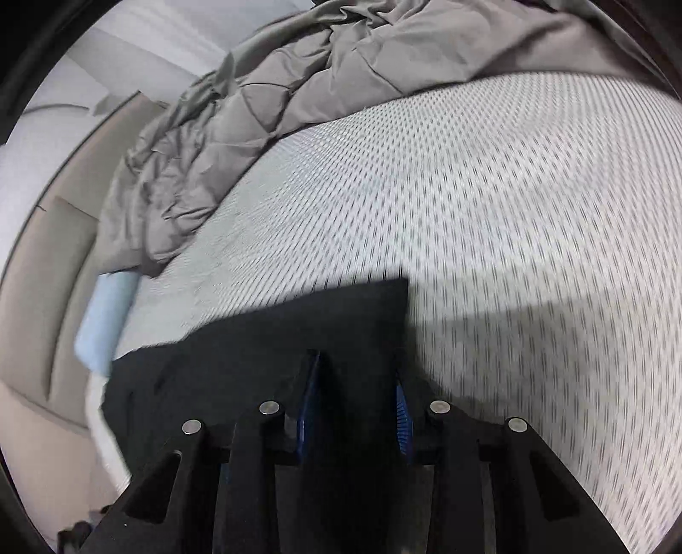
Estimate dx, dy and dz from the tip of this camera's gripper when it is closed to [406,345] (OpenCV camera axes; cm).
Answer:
(2.7, -0.8, 0.1)

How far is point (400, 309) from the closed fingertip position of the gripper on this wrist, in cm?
3.7

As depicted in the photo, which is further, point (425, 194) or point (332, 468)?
point (425, 194)

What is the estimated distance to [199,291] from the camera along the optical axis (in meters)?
0.314

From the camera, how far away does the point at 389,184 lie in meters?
0.193

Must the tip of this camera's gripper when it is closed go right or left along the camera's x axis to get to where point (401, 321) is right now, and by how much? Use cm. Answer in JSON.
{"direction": "right", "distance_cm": 2.5}

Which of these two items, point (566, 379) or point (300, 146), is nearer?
point (566, 379)

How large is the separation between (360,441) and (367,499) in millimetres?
31

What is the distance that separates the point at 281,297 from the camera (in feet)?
0.659

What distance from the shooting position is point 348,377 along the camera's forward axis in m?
0.123

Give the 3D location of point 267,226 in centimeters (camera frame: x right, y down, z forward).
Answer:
(-9.4, -7.0, 27.7)

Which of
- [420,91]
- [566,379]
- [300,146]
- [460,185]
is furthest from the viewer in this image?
[300,146]

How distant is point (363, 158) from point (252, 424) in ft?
0.783

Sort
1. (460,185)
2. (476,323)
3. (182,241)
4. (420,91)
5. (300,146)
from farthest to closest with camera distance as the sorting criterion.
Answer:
(182,241) > (300,146) > (420,91) > (460,185) > (476,323)

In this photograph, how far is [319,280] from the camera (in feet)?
0.608

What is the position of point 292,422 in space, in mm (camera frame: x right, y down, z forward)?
(-18, 41, 73)

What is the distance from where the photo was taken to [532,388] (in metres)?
0.088

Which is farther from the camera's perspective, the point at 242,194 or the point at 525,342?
the point at 242,194

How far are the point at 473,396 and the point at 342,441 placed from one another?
64 millimetres

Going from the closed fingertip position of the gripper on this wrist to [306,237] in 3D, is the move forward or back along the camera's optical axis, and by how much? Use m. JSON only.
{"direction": "forward", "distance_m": 0.093}

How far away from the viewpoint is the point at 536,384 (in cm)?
8.8

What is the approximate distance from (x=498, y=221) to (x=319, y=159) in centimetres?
22.9

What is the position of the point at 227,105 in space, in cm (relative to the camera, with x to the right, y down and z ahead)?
(-24.1, -35.9, 37.6)

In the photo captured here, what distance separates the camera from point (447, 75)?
213 millimetres

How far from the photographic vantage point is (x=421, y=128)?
20.8 centimetres

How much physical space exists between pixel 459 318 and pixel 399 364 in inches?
1.59

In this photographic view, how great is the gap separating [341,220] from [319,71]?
333mm
